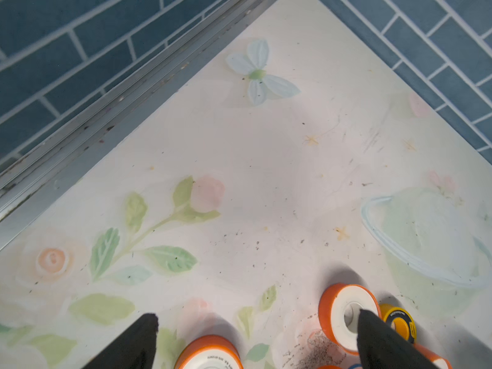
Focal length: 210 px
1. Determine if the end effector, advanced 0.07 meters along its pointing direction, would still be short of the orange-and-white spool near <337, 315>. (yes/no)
yes
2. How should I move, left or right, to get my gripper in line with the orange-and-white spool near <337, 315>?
right
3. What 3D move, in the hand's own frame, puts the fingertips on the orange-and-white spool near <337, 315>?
right 0.095 meters, down 0.135 meters, forward 0.095 meters
